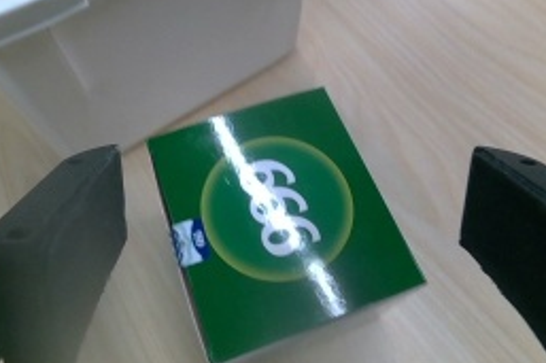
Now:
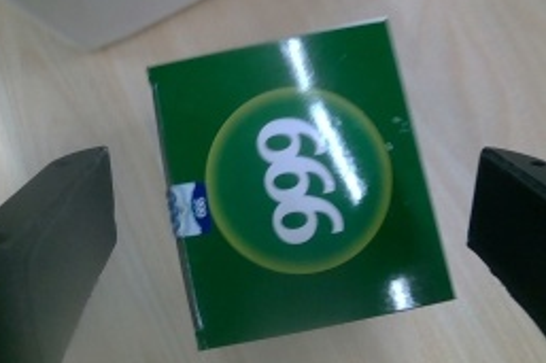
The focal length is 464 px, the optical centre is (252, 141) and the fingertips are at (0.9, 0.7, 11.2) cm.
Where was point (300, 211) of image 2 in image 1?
[283, 228]
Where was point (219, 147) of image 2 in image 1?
[210, 188]
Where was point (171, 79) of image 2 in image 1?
[164, 146]
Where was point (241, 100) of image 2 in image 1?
[222, 152]
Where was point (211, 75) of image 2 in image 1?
[197, 138]
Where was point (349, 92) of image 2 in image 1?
[308, 138]
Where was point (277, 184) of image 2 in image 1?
[260, 210]
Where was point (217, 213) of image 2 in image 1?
[214, 240]
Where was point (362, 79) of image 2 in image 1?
[316, 127]
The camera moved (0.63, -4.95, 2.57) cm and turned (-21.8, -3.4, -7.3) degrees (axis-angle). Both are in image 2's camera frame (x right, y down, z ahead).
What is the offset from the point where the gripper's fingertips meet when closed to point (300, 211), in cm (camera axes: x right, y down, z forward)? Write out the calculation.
Match in image 1: (283, 228)
Lens distortion: small
Corrected for the turn = (283, 228) rotated by (21.8, 3.4, 7.3) degrees = (311, 55)
Shift in y = 55 - 211 = -156 px
Pixels from centre = 55 - 141 = -86 px
Depth = (focal length * move down - pixels from centre * move ahead) / shift = (464 * (-4.95) - (-86) * 2.57) / (-156) = (-2296.8 - (-221.02)) / (-156) = -2075.78 / (-156) = 13.3 cm
Right of the camera = (x - centre x) * depth / focal length = (300 - 252) * 13.3 / 464 = 1.4 cm
Down from the camera = (y - centre y) * depth / focal length = (211 - 141) * 13.3 / 464 = 2.0 cm
Offset = (right, down, depth) - fingertips = (1.4, 2.0, 13.3) - (0.9, 0.7, 11.2) = (0.5, 1.3, 2.1) cm
Between the fingers? no
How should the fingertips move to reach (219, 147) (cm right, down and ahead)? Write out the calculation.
Match in image 1: (210, 188)
Lens distortion: small
Corrected for the turn = (210, 188) rotated by (21.8, 3.4, 7.3) degrees = (243, 4)
Shift in y = 4 - 147 = -143 px
Pixels from centre = 4 - 141 = -137 px
Depth = (focal length * move down - pixels from centre * move ahead) / shift = (464 * (-4.95) - (-137) * 2.57) / (-143) = (-2296.8 - (-352.09)) / (-143) = -1944.71 / (-143) = 13.6 cm
Right of the camera = (x - centre x) * depth / focal length = (219 - 252) * 13.6 / 464 = -1.0 cm
Down from the camera = (y - centre y) * depth / focal length = (147 - 141) * 13.6 / 464 = 0.2 cm
Offset = (right, down, depth) - fingertips = (-1.0, 0.2, 13.6) - (0.9, 0.7, 11.2) = (-1.9, -0.5, 2.4) cm
Between the fingers? no
